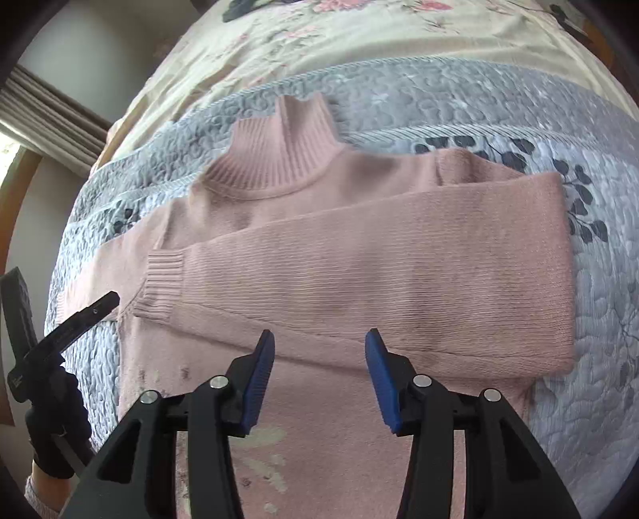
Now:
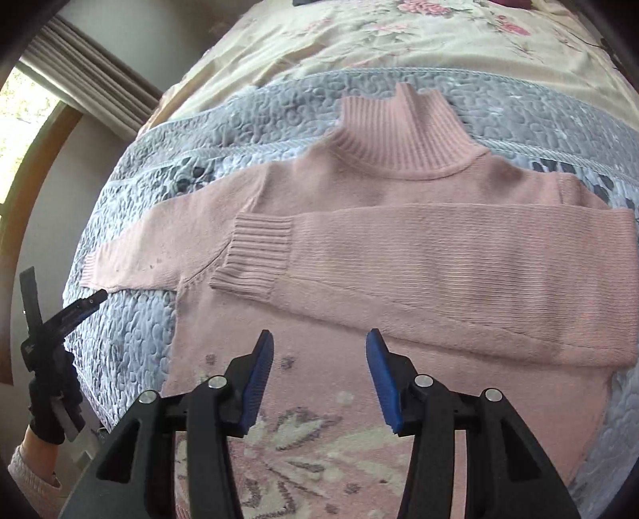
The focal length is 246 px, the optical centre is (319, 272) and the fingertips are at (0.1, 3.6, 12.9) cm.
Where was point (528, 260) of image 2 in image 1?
[389, 260]
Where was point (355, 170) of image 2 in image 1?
[227, 198]
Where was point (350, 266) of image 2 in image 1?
[220, 288]
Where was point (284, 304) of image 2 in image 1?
[179, 326]
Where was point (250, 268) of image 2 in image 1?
[159, 297]
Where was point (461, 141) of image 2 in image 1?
[325, 144]
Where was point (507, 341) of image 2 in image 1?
[357, 353]
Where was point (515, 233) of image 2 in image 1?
[372, 233]
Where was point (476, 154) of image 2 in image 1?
[334, 155]
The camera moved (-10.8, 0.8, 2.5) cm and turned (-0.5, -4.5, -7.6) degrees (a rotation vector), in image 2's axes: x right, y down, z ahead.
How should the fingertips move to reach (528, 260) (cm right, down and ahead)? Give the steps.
Same point in image 1: (389, 260)
Lens distortion: too large to triangulate
Estimated depth ≈ 15.0 cm
Right of the camera ≈ 17.5 cm
Down from the camera ≈ -1.0 cm
Offset = (right, down, depth) - fingertips = (17.5, -1.0, 15.0) - (0.1, 3.6, 12.9) = (17.4, -4.6, 2.1) cm
Between the fingers? no
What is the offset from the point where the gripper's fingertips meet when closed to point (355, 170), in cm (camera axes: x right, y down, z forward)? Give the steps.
Same point in image 1: (227, 198)
Lens distortion: too large to triangulate
Estimated depth ≈ 23.4 cm
Right of the camera ≈ 3.7 cm
Down from the camera ≈ -10.4 cm
Offset = (right, down, depth) - fingertips = (3.7, -10.4, 23.4) - (0.1, 3.6, 12.9) = (3.6, -14.0, 10.5) cm
Between the fingers? no
